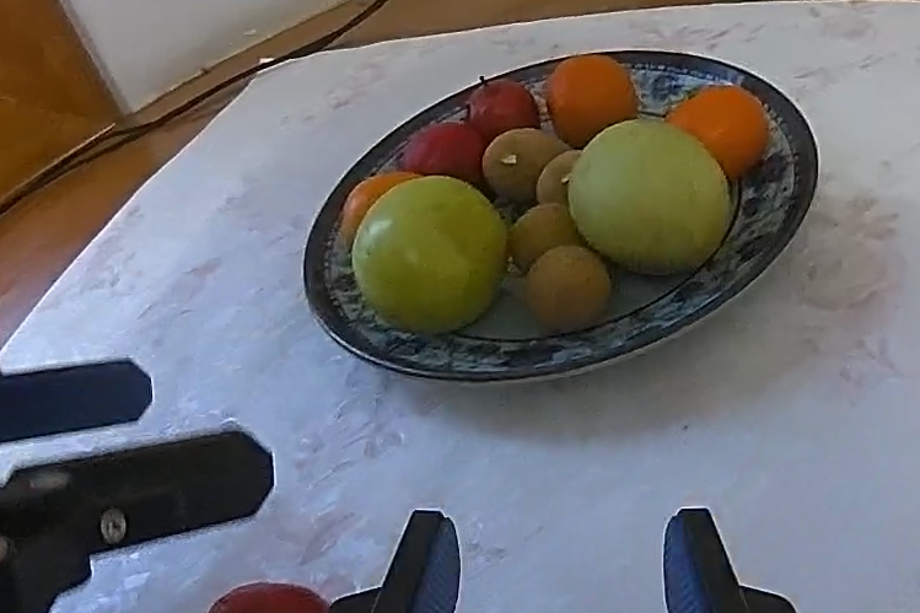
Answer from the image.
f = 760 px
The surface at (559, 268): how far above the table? Its height is 2.5 centimeters.
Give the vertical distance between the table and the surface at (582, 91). It's 3.3 centimeters up.
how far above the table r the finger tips The tips are 4.0 centimeters up.
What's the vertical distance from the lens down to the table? The camera is at 15.4 centimeters.
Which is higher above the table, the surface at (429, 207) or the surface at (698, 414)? It's the surface at (429, 207).
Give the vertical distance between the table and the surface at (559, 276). Its height is 2.5 centimeters.
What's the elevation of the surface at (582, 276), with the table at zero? It's 2.4 centimeters up.
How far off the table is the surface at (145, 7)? Its height is 7.2 centimeters.
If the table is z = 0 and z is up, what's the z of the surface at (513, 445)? It's 0.0 centimeters up.
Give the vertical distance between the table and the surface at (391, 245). Its height is 4.1 centimeters.
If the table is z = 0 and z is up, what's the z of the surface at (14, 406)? Its height is 6.6 centimeters.
